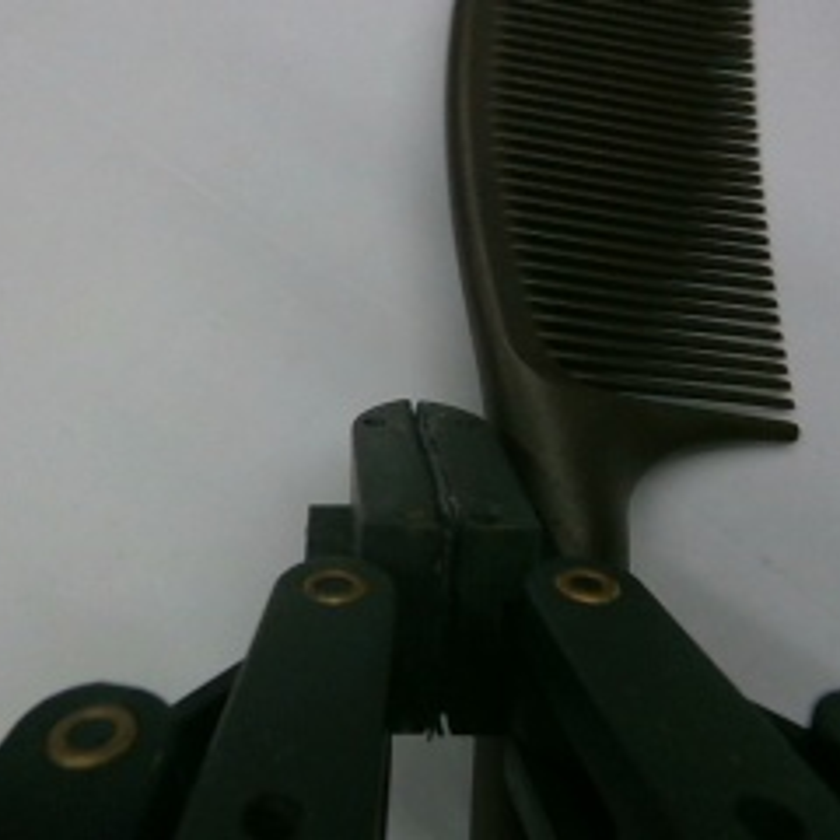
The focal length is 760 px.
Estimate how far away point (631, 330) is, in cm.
9.5
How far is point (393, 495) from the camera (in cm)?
7.6
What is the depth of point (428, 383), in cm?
11.9
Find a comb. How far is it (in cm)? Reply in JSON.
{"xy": [610, 222], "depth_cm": 10.0}
